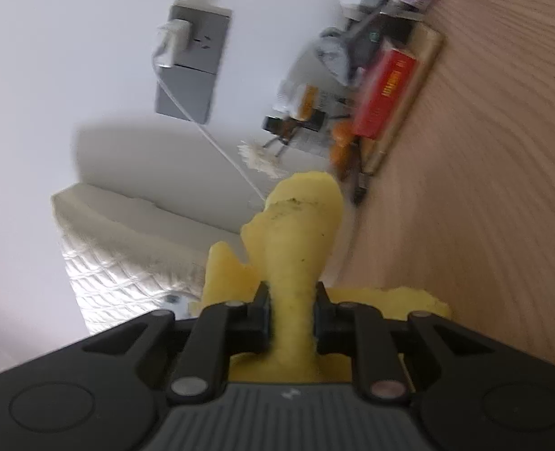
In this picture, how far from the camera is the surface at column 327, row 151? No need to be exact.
About 0.45m.
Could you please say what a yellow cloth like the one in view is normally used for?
It is normally used for wiping and cleaning surfaces.
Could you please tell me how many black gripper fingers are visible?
Two fingers
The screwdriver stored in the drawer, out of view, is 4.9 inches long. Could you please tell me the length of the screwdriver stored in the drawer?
The screwdriver in the drawer is 4.9 inches long.
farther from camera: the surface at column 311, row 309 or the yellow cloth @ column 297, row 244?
The yellow cloth @ column 297, row 244.
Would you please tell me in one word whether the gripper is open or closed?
Closed
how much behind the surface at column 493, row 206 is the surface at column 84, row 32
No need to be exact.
Roughly 0.27m farther from the camera.
